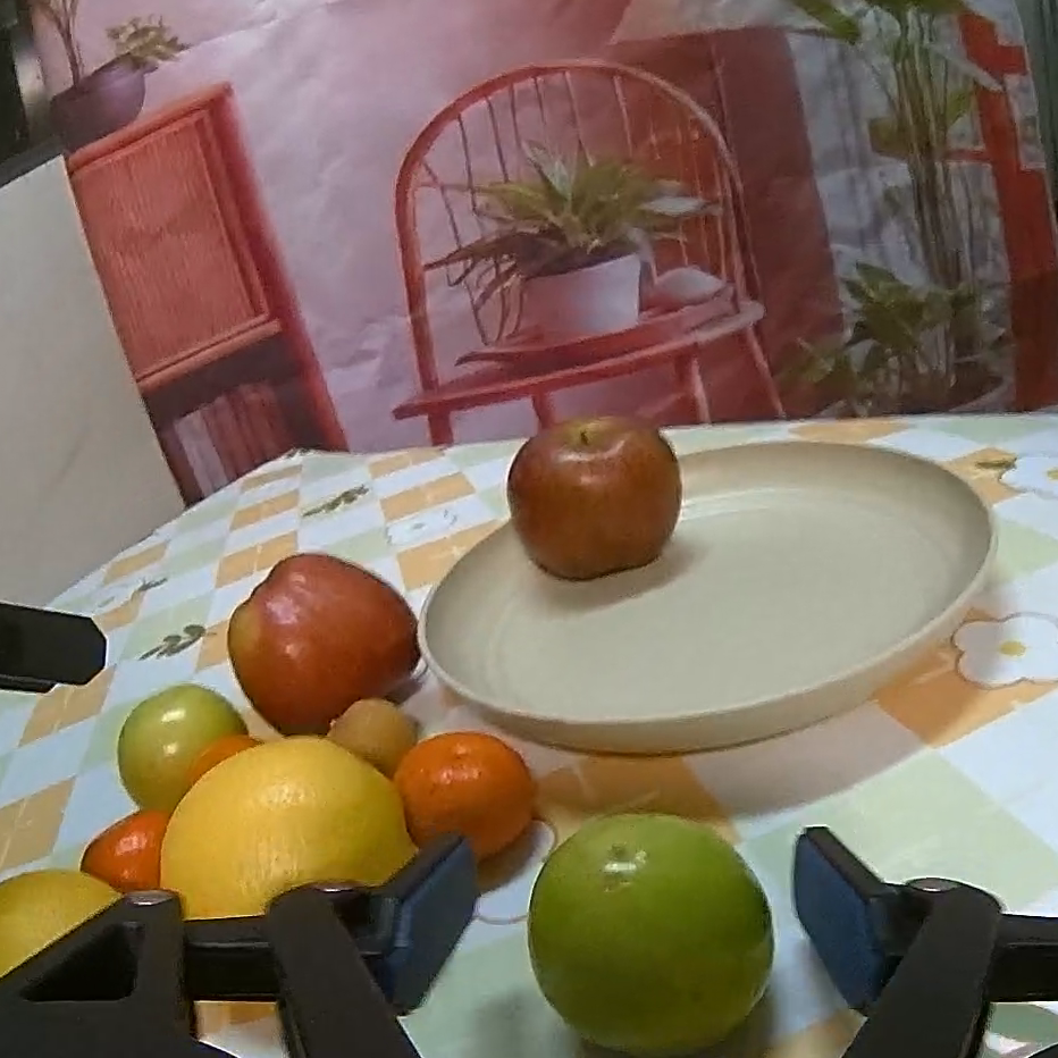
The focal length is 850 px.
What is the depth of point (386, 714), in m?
0.25
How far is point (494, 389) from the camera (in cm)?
94.6
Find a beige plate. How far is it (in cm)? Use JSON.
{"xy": [814, 567], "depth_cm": 29.6}
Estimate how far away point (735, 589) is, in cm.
29.9
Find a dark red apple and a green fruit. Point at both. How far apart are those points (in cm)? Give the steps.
Dark red apple: pixel (593, 489), depth ≈ 30.1 cm
Green fruit: pixel (649, 921), depth ≈ 12.0 cm
Difference across the image ≈ 9.8 cm
Depth difference = 30.1 - 12.0 = 18.1 cm
Straight-line distance = √(difference across the image² + depth difference²) = √(9.8² + 18.1²) = 20.6 cm
